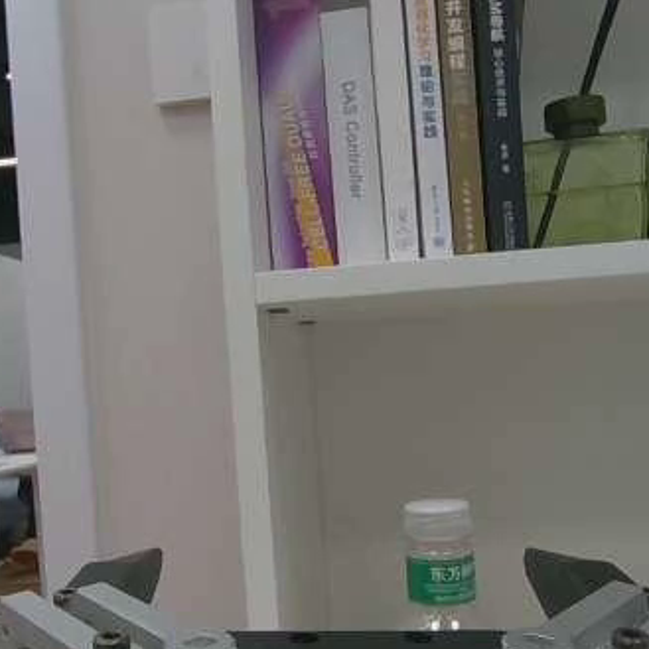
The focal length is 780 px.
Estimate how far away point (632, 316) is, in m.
0.64
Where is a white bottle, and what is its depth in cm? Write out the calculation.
Pixel: (440, 567)
Endpoints: (404, 566), (473, 563)
Apparent size = sqrt((473 - 404)**2 + (566 - 563)**2) = 69 px
True size ~ 4.0 cm
Distance = focal length * true size / apparent size = 780 * 4.0 / 69 = 45.2 cm
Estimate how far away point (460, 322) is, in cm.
65.5
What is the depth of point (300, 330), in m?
0.62
